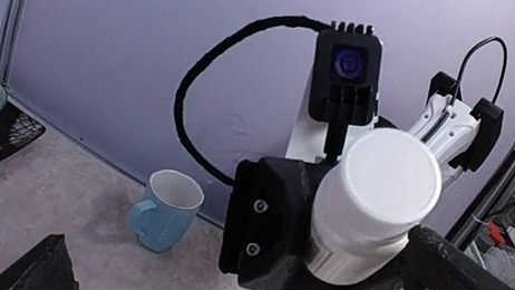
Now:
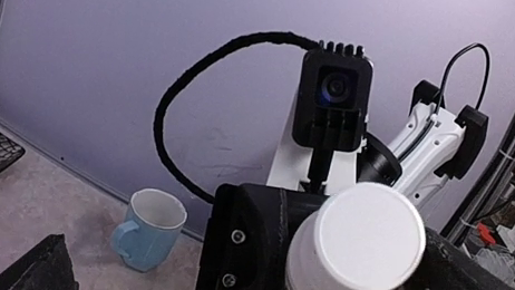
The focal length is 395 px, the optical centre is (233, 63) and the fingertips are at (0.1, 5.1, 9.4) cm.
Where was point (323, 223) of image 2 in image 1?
[349, 162]
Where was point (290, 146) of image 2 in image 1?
[306, 122]
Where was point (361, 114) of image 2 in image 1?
[373, 89]
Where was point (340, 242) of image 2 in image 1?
[365, 179]
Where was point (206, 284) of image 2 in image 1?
[229, 257]
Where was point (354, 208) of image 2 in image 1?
[375, 150]
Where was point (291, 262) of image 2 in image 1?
[317, 211]
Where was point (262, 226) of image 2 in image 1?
[285, 190]
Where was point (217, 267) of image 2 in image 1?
[240, 238]
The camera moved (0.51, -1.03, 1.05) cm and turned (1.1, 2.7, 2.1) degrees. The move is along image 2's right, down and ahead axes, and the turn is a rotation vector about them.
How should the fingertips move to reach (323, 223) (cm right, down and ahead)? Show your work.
Same point in image 1: (349, 162)
Lens distortion: too large to triangulate
Depth by eye ~ 8.2 cm
Right of the camera ~ 2.0 cm
Down from the camera ~ 3.6 cm
From the fingertips = (right, down, depth) - fingertips = (2.0, 3.6, 8.2) - (0.1, 5.1, 9.4) = (1.9, -1.5, -1.2) cm
If I closed now, would that point be between the fingertips? no
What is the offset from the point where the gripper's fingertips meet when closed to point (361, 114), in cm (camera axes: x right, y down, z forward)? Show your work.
Same point in image 1: (373, 89)
Lens distortion: small
Corrected for the turn = (373, 89) rotated by (-1.1, -2.7, -2.1) degrees = (354, 91)
Parallax in y = 91 - 114 = -23 px
Pixels from centre = 91 - 63 = 28 px
Depth = (focal length * move down - pixels from centre * move ahead) / parallax = (395 * (-1.03) - 28 * 1.05) / (-23) = (-406.85 - 29.4) / (-23) = -436.25 / (-23) = 19.0 cm
Right of the camera ~ 6.5 cm
Down from the camera ~ 2.6 cm
From the fingertips = (right, down, depth) - fingertips = (6.5, 2.6, 19.0) - (0.1, 5.1, 9.4) = (6.4, -2.5, 9.6) cm
If I closed now, would that point be between the fingertips? no
